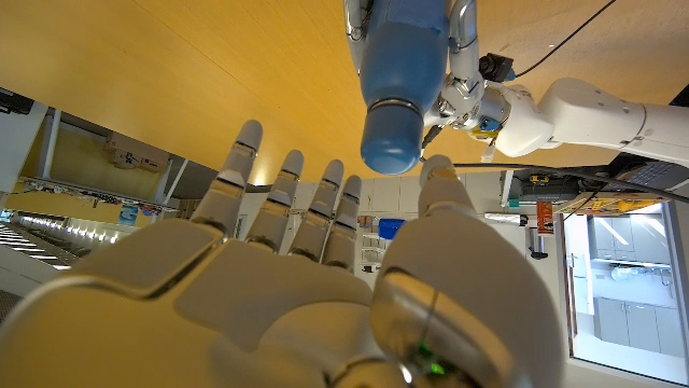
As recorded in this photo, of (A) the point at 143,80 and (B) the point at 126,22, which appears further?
(A) the point at 143,80

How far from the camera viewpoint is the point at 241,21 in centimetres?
53.0

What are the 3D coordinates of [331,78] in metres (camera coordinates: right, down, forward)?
(-0.026, -0.315, 0.668)

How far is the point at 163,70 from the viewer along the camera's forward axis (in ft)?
2.370

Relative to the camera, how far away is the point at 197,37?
58.6 centimetres

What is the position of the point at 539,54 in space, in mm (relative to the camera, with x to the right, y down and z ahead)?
(450, -303, 538)

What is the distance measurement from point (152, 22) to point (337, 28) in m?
0.436

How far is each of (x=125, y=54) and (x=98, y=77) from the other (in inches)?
9.52

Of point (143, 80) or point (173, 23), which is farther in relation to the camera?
point (143, 80)

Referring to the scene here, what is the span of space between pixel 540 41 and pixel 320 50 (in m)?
0.483

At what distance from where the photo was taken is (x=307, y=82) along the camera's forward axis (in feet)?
2.295

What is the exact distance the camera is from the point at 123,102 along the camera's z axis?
0.946m

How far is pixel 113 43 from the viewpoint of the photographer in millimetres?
640

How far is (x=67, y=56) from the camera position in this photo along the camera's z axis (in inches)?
28.19

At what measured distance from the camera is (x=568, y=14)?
45.1 cm

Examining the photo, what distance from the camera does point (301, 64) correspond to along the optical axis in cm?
63.2

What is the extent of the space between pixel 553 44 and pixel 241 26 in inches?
26.97

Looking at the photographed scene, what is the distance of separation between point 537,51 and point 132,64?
42.18 inches

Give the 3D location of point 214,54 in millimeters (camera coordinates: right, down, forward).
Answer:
(-332, -356, 632)

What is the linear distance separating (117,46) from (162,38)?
0.157 m
